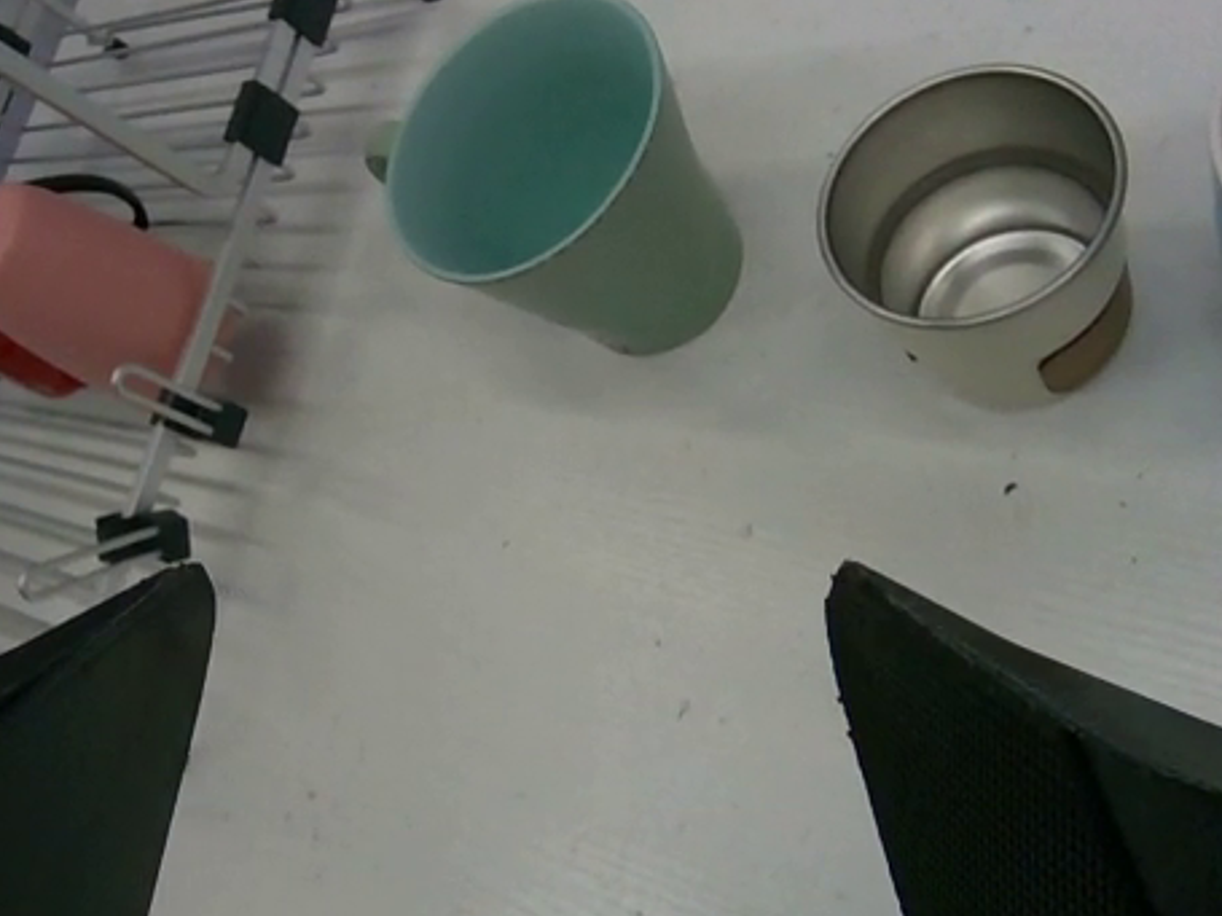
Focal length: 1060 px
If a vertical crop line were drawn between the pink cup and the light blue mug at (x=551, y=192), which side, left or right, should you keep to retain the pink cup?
left
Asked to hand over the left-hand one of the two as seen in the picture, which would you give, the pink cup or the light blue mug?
the pink cup
